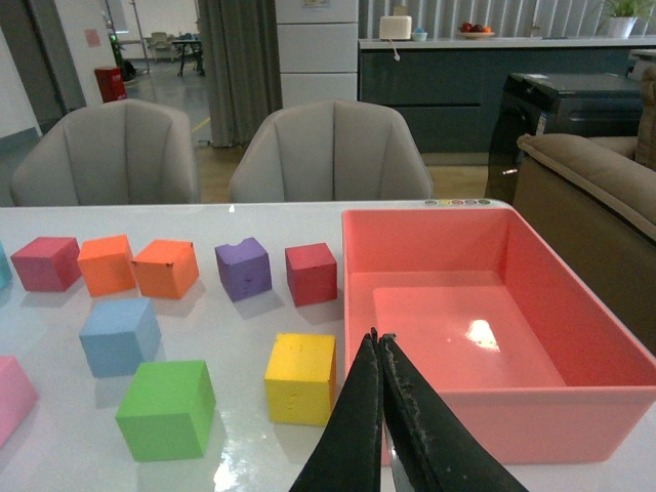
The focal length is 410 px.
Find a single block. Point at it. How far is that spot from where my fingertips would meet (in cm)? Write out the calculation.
Where the fingertips would meet: at (360, 342), depth ≈ 10.0 cm
Single block: at (300, 376), depth ≈ 36.8 cm
Forward = object depth - fingertip depth = 36.8 - 10.0 = 26.8 cm
Right of the fingertips ≈ -3.3 cm
Down from the fingertips ≈ 9.1 cm
Distance = √(forward² + right² + down²) = √(26.8² + (-3.3)² + 9.1²) = 28.5 cm
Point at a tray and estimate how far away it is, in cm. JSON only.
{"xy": [513, 420], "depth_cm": 31.7}
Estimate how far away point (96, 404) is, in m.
0.42
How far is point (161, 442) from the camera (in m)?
0.35
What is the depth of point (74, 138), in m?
1.05
